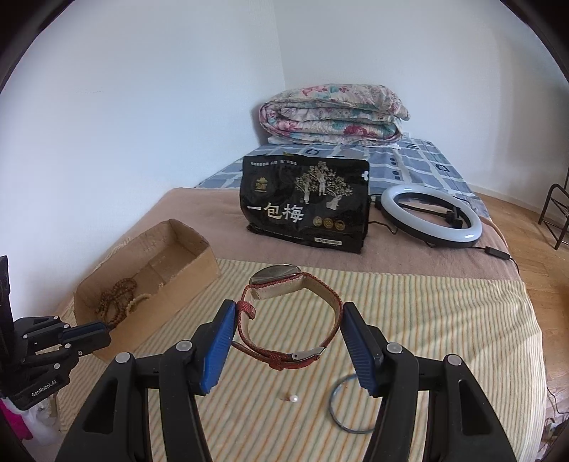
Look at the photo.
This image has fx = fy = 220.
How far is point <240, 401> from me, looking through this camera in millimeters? about 192 mm
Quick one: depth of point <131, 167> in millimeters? about 502 mm
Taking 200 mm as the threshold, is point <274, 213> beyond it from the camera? yes
